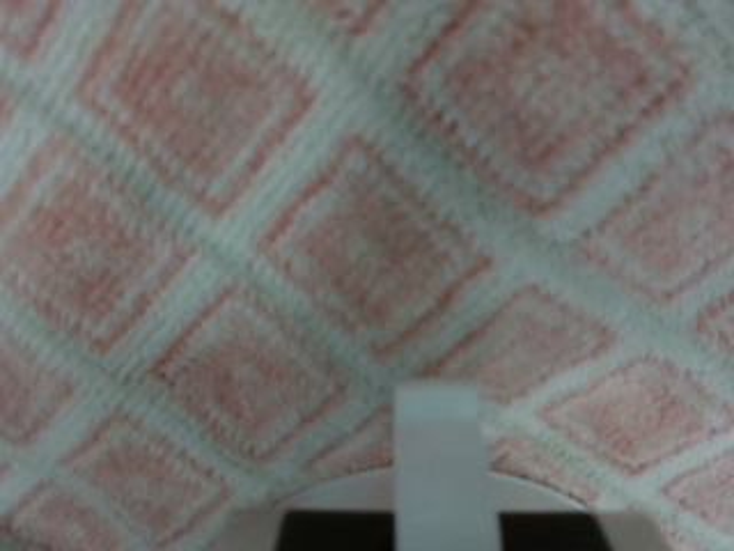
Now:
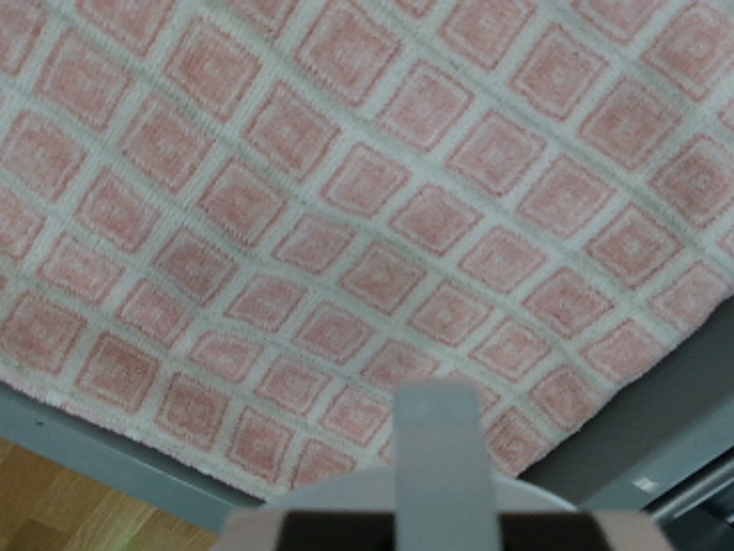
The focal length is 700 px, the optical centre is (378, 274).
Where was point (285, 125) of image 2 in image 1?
[358, 234]
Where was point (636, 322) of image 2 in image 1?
out of view
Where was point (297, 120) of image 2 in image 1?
[388, 230]
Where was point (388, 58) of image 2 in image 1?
[651, 105]
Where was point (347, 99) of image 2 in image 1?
[523, 197]
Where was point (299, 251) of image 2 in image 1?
[358, 461]
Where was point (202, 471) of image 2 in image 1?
out of view
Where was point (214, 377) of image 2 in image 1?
out of view
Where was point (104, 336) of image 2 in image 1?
out of view
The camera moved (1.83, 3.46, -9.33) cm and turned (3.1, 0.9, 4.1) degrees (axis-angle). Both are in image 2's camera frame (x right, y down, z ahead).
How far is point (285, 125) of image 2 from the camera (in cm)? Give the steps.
Same point in image 1: (358, 234)
Lens distortion: small
With the camera's turn undone = (358, 234) rotated by (-3.1, -0.9, -4.1) degrees = (346, 274)
Parallax in y = 274 - 125 = 149 px
Pixels from centre = 274 - 274 = 0 px
Depth = (focal length · move down - pixels from centre · move ahead) / parallax = (700 · 3.46 - 0 · (-9.33)) / 149 = (2422 - 0) / 149 = 2422 / 149 = 16.3 cm
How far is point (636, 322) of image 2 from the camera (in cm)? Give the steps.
Same point in image 1: out of view, so can't triangulate
Estimated depth ≈ 18.7 cm
